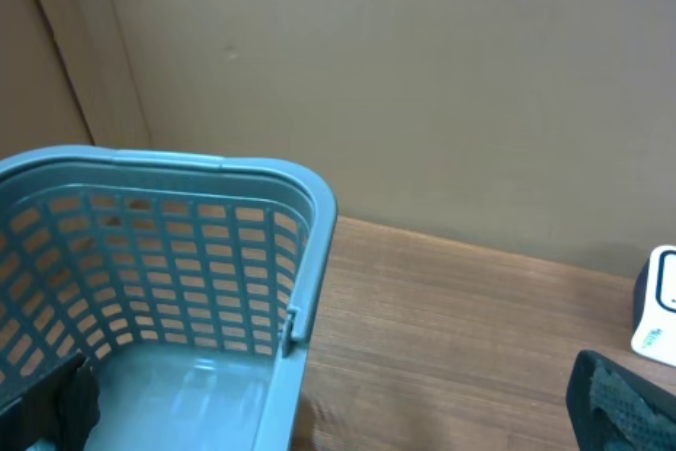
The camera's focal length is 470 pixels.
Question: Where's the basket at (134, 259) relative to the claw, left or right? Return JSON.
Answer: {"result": "left"}

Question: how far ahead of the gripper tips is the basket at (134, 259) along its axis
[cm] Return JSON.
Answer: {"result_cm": 32.4}

